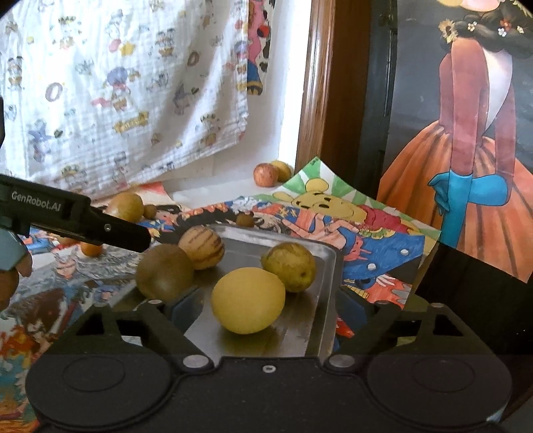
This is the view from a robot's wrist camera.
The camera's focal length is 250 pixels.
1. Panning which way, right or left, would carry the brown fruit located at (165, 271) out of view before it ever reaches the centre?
right
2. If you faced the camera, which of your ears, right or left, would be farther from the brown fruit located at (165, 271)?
left
